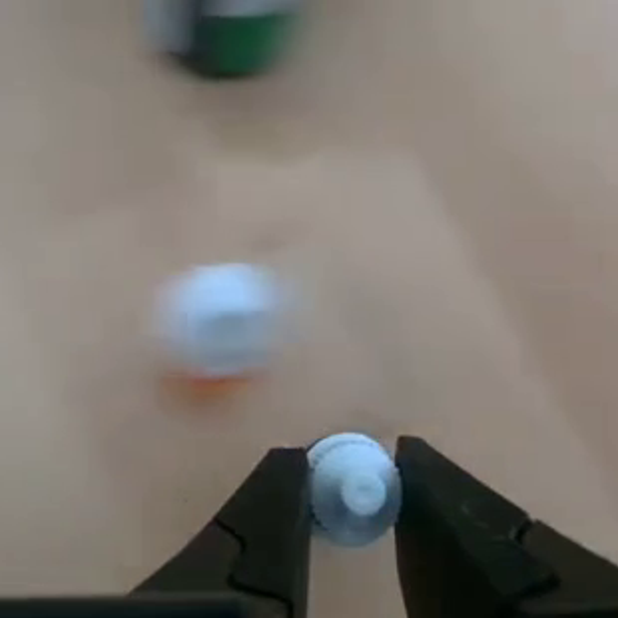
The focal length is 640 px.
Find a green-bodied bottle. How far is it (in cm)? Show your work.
Pixel: (224, 30)
Opposite edges: (150, 34), (288, 34)
Span in the image = 288 − 150 = 138 px
Actual span ≈ 3.4 cm
Depth = focal length × actual span / span in the image = 640 × 3.4 / 138 = 15.8 cm
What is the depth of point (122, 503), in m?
0.13
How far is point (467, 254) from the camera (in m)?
0.16
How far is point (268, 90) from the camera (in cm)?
16.0
